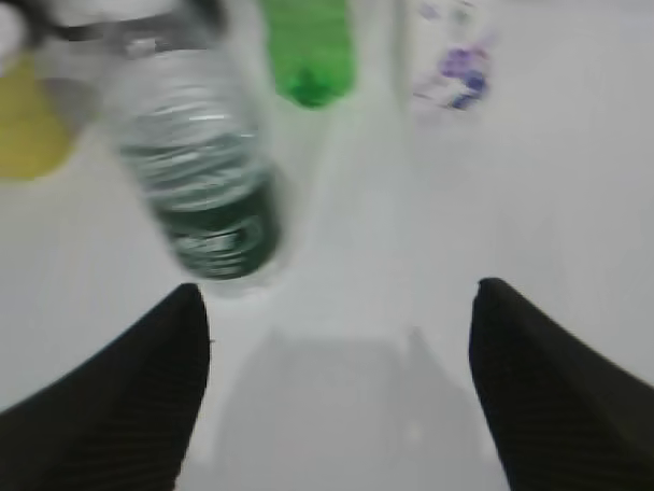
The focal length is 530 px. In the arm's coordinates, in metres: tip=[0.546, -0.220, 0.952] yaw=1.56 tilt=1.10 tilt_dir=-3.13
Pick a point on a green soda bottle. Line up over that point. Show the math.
Green soda bottle: pixel (304, 5)
Where the gripper would land: (351, 454)
Error right in the picture ≈ -0.019 m
Error up in the picture ≈ 0.218 m
Picture right, in the arm's axes = (cos(yaw), sin(yaw)) = (cos(1.56), sin(1.56)) = (0.011, 1.000)
Picture up, in the arm's axes = (-sin(yaw), cos(yaw)) = (-1.000, 0.011)
Move = error right × picture right + error up × picture up = -0.019 × (0.011, 1.000) + 0.218 × (-1.000, 0.011) = (-0.218, -0.017) m
New position = tip + move = (0.546, -0.220) + (-0.218, -0.017) = (0.328, -0.237) m
Length of the move = √((-0.218)² + (-0.017)²) = 0.219 m
Lined up to begin with (within 0.02 m)? 0.219 ≥ 0.02, so no
